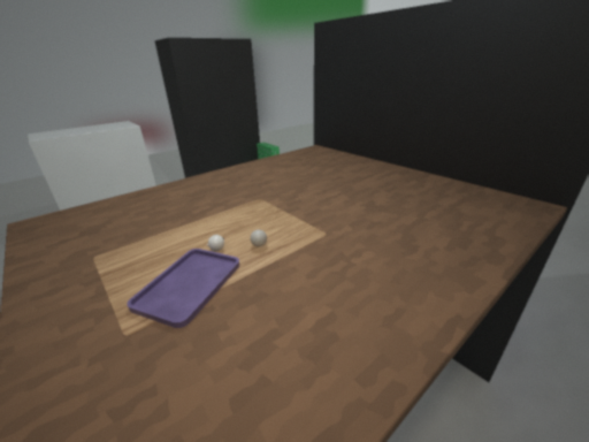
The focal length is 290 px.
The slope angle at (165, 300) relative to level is 0 degrees.
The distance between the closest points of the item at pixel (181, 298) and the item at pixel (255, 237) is 60 millimetres.
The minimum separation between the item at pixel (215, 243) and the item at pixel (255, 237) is 64 millimetres.
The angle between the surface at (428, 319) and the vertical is 90 degrees.
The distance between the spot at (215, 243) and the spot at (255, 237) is 97 millimetres.
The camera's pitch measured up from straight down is 61 degrees.
